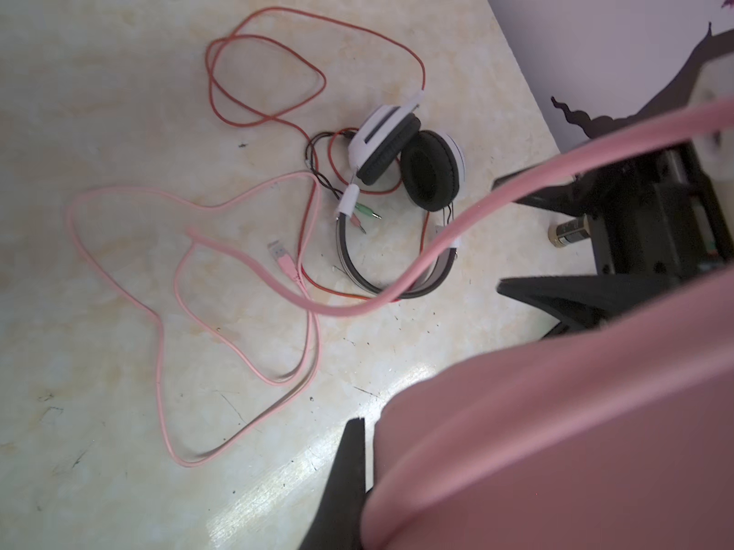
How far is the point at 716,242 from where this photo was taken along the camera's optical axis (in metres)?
0.145

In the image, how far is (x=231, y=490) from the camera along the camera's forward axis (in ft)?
1.041

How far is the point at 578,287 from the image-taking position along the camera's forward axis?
161 mm

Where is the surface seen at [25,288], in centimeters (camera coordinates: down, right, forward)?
(1.0, -30.9, 28.4)

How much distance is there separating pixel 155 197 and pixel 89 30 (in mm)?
192

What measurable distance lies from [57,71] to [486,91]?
1.976 feet

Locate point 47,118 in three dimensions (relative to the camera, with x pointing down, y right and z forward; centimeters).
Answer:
(-14.8, -32.2, 30.8)

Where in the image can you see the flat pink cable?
[271,277]

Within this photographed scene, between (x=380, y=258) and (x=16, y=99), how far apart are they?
16.03 inches

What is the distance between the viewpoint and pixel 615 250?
0.644ft

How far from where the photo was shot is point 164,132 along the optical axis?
34.5 cm

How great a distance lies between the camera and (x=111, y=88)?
0.333m

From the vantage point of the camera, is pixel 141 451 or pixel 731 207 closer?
pixel 731 207

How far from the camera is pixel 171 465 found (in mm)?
303

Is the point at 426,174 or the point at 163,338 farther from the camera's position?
the point at 426,174

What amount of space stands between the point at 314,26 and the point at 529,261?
482 mm

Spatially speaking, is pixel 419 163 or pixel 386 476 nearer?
pixel 386 476

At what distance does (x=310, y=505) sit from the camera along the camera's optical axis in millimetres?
341
